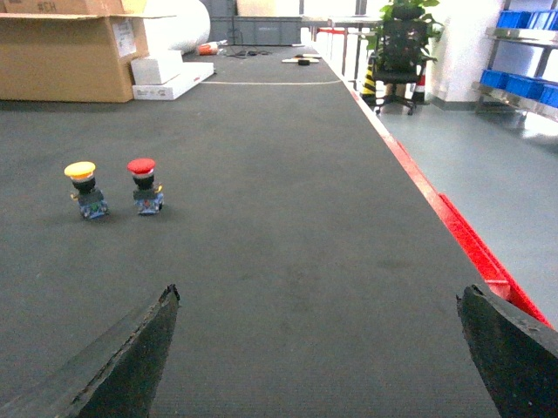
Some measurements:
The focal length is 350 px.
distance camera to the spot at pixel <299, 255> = 451 millimeters
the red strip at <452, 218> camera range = 539 millimeters
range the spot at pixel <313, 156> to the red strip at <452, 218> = 327 millimeters
